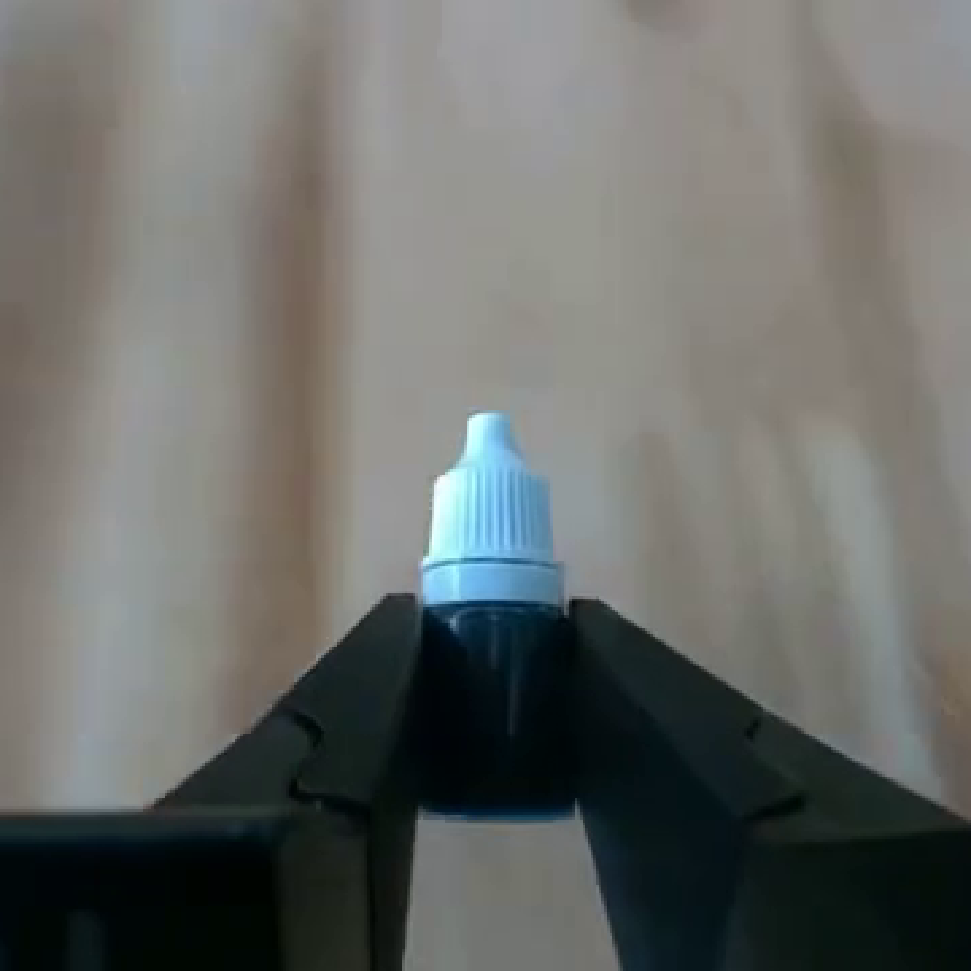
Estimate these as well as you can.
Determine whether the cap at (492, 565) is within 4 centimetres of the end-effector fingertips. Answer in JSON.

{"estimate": true}

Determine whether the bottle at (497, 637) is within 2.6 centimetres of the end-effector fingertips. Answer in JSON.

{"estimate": true}

